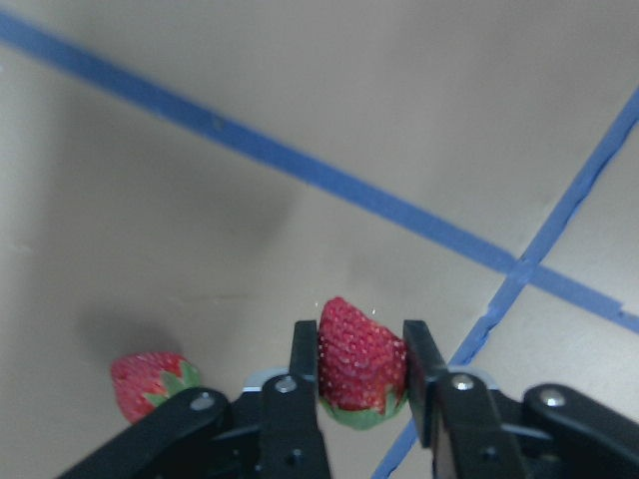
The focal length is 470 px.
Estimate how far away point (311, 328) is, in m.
0.151
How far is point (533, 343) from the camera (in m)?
0.214
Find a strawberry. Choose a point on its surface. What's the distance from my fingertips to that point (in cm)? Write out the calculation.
Where the fingertips would meet: pixel (361, 351), depth ≈ 15.9 cm
Strawberry: pixel (362, 356), depth ≈ 13.9 cm
Forward = object depth - fingertip depth = 13.9 - 15.9 = -2.0 cm
Right of the fingertips ≈ -0.1 cm
Down from the fingertips ≈ -0.3 cm
Straight-line distance = √(forward² + right² + down²) = √((-2.0)² + (-0.1)² + (-0.3)²) = 2.0 cm
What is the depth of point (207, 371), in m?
0.204
